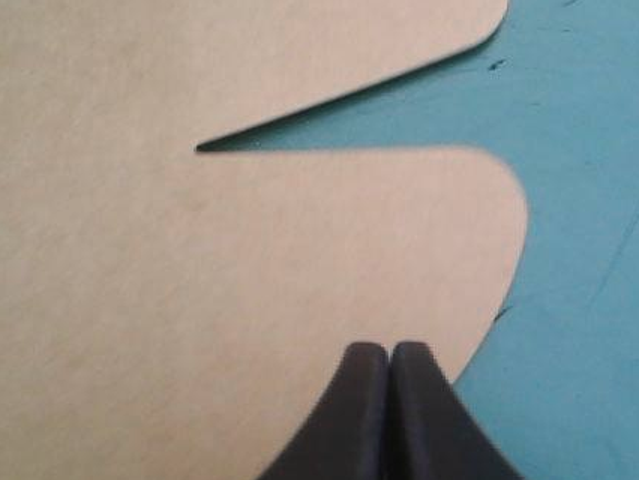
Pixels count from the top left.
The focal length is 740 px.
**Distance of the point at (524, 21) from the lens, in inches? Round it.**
around 9in

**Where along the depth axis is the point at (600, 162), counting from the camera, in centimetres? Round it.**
around 21cm

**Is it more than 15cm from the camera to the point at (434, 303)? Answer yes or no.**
yes

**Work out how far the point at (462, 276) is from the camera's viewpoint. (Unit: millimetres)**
around 204mm

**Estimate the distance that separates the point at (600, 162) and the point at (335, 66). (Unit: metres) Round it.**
around 0.08m

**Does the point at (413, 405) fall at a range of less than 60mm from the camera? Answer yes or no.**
no

